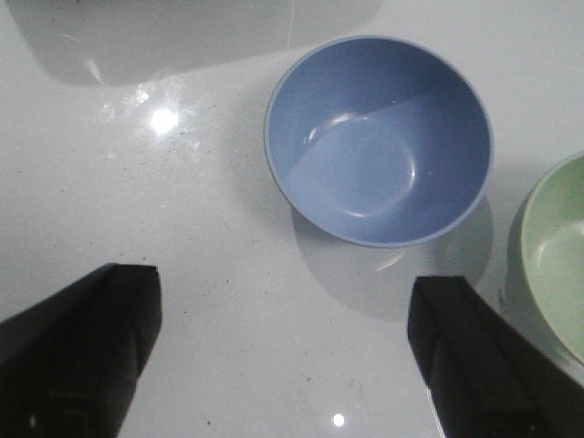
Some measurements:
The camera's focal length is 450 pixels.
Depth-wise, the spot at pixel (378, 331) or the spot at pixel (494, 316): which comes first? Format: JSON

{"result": "spot at pixel (494, 316)"}

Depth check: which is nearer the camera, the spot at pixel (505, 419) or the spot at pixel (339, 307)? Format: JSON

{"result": "spot at pixel (505, 419)"}

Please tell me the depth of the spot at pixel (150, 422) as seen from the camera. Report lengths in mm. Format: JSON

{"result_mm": 267}

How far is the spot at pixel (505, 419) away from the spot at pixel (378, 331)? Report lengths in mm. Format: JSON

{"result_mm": 226}

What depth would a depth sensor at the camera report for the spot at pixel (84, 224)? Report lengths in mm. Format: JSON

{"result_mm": 302}

